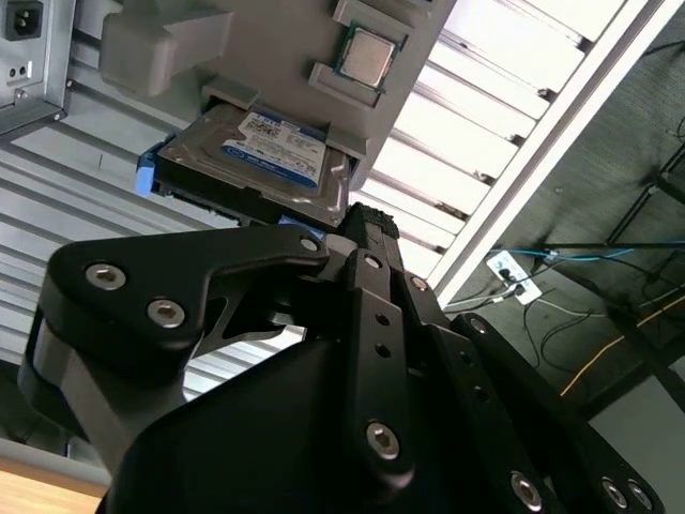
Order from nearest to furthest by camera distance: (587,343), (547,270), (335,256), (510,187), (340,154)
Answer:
(335,256), (340,154), (510,187), (547,270), (587,343)

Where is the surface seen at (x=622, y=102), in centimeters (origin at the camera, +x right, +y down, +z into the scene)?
(74.8, -40.5, 111.4)

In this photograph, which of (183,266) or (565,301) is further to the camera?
(565,301)

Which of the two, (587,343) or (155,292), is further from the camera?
(587,343)

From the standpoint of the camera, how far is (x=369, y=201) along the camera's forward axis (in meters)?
0.388

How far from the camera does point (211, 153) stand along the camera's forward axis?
0.230 metres

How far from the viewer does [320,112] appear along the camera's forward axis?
33.8 cm

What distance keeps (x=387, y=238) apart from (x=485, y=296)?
1407 mm

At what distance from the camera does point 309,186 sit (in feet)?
0.814

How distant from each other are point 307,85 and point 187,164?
15.2cm

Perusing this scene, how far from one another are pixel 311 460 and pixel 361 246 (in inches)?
3.38

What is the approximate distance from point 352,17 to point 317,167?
112 mm

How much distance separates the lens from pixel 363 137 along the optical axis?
0.348m

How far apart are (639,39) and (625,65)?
18mm

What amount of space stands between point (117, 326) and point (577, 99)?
37.2cm

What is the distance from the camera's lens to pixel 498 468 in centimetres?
6.7

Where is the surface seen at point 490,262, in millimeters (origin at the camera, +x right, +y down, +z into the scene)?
(488, 26, 1378)

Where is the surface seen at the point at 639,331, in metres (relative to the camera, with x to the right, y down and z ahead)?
(0.932, 0.238, 1.309)

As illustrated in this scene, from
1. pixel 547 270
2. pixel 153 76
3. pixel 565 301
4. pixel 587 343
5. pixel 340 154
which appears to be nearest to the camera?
pixel 153 76

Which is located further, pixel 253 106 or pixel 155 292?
pixel 253 106

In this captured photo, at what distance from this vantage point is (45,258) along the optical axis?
0.437m

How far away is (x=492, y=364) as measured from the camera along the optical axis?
0.349 feet

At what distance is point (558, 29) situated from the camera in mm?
308
